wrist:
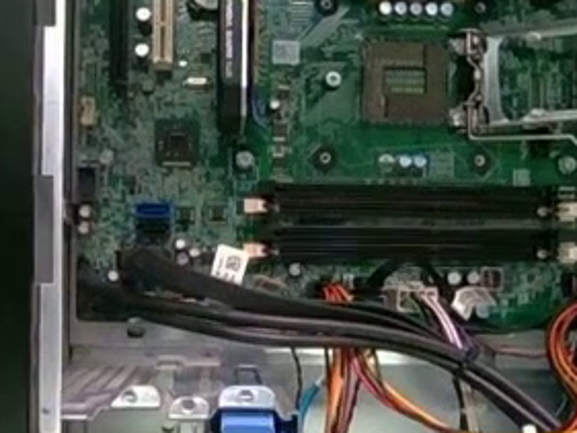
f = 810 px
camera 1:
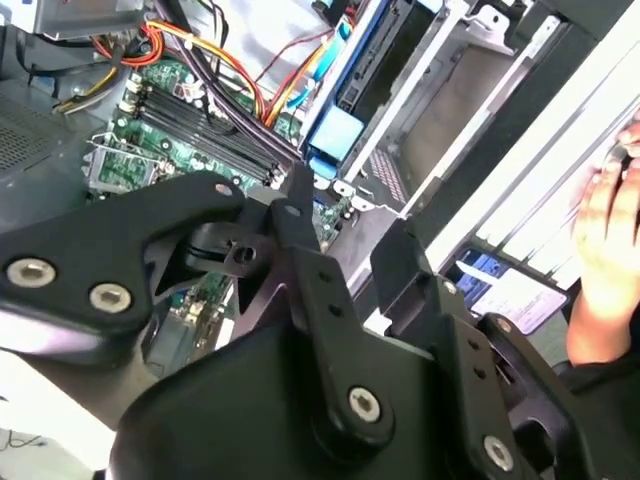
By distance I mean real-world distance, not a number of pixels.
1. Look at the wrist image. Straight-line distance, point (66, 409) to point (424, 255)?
roughly 204 millimeters
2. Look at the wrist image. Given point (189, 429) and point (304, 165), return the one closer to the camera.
point (189, 429)
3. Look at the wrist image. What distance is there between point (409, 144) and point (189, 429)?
roughly 203 millimeters
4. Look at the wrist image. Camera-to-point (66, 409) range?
roughly 241 millimeters
